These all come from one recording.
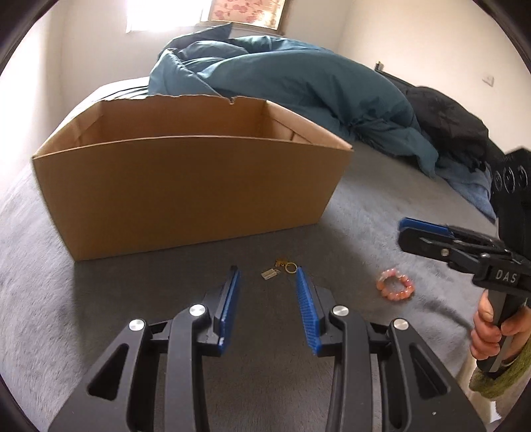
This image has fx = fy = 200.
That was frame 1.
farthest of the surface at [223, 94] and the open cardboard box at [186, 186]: surface at [223, 94]
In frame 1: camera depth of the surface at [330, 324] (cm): 7.3
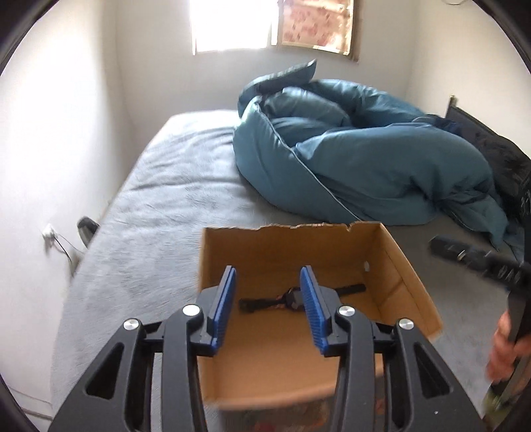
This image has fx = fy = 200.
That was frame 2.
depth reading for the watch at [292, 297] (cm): 30.6
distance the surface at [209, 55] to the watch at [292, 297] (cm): 170.6
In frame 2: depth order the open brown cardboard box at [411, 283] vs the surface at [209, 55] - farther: surface at [209, 55]
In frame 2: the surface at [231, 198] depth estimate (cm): 50.9
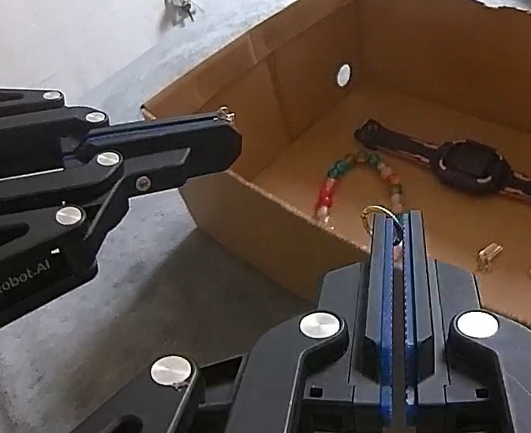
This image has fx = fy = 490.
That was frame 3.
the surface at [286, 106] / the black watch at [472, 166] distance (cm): 14.9
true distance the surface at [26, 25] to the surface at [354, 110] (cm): 103.5
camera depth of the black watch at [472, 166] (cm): 31.6
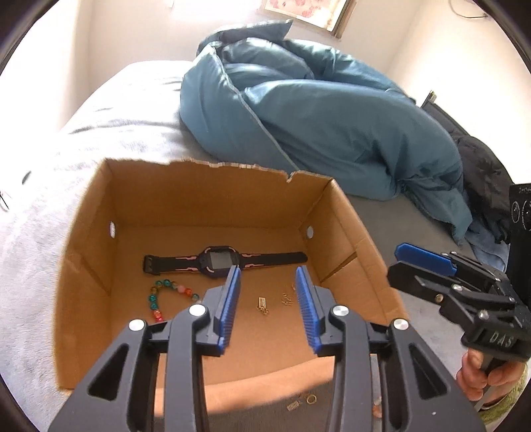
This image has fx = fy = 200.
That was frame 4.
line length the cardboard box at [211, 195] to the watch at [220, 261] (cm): 8.1
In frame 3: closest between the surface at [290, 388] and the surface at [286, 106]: surface at [290, 388]
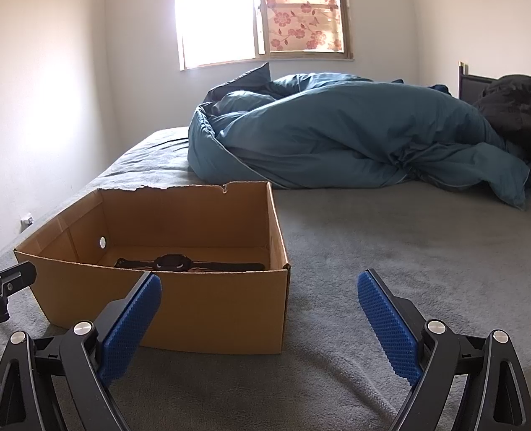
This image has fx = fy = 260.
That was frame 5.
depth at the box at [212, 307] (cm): 19.0
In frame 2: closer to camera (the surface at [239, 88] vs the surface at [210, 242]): surface at [210, 242]
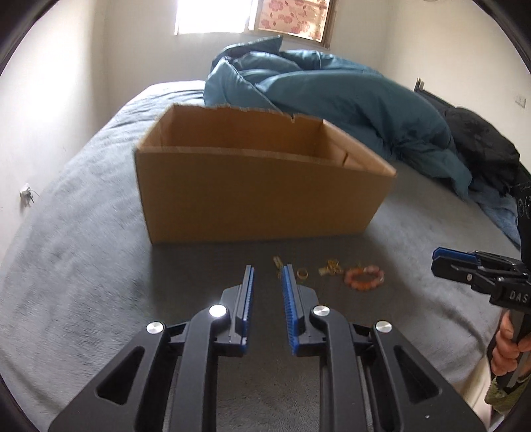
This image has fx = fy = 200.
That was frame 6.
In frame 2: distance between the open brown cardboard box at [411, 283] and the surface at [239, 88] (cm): 169.9
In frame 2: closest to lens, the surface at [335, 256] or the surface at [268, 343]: surface at [268, 343]
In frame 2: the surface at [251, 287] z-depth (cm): 32.6
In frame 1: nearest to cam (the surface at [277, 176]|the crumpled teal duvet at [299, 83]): surface at [277, 176]
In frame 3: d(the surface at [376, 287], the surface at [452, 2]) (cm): 29.2
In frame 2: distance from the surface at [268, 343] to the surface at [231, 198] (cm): 35.5
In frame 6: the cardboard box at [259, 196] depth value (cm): 18.9
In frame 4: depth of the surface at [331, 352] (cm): 6.5
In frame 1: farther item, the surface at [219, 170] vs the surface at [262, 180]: surface at [262, 180]
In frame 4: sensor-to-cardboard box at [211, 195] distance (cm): 24.5
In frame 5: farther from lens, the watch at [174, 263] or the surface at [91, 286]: watch at [174, 263]
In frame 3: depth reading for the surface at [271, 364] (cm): 7.9
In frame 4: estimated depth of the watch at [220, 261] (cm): 24.5
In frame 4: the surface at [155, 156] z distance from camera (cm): 34.9
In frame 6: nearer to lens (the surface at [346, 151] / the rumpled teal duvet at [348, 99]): surface at [346, 151]
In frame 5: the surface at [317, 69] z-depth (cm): 180.4
